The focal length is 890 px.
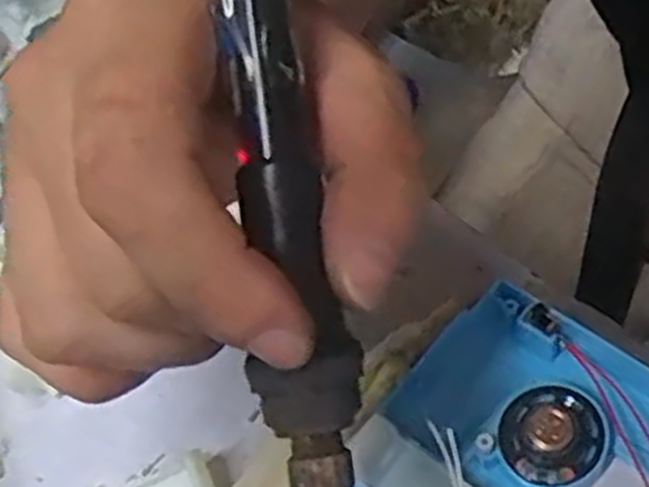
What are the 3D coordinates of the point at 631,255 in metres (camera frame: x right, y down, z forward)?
(0.128, 0.005, 0.353)

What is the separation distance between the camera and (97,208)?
0.158 meters

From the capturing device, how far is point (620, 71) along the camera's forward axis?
1.215ft

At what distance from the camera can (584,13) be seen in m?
0.409

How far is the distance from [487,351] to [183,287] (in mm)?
121

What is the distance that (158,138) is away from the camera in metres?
0.157

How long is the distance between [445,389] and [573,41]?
22.6 cm

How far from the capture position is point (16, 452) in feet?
0.988

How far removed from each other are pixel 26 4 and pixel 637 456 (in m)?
0.333

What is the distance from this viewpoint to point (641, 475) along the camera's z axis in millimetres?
224

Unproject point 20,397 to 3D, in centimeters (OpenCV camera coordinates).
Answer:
(-9.4, 4.9, 30.3)

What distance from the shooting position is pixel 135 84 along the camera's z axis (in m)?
0.161

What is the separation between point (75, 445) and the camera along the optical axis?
0.297 m

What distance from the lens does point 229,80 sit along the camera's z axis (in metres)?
0.185

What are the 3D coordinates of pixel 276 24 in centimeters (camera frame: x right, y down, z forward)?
(-0.8, -4.4, 18.5)

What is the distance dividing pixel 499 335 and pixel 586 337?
2.6 cm
